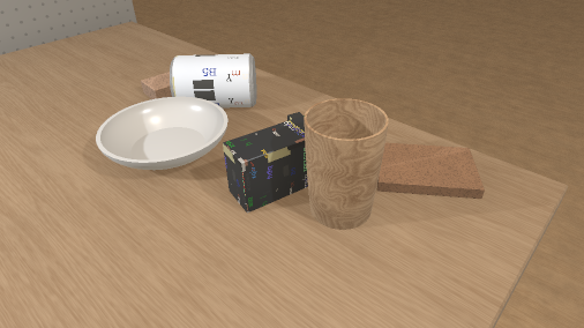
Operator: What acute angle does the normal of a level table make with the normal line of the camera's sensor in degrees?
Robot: 54
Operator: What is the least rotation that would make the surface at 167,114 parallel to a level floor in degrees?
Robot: 42
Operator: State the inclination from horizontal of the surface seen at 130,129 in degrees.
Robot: 39
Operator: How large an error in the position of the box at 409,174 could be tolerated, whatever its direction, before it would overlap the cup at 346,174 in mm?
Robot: 16
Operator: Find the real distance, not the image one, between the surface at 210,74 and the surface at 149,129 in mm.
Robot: 106
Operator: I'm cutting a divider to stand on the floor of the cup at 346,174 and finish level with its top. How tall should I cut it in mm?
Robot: 99
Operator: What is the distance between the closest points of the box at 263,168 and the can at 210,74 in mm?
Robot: 130
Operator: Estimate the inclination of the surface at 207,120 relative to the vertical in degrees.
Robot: 49
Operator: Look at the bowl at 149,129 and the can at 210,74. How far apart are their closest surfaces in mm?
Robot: 7
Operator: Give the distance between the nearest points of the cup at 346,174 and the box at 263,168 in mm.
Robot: 10
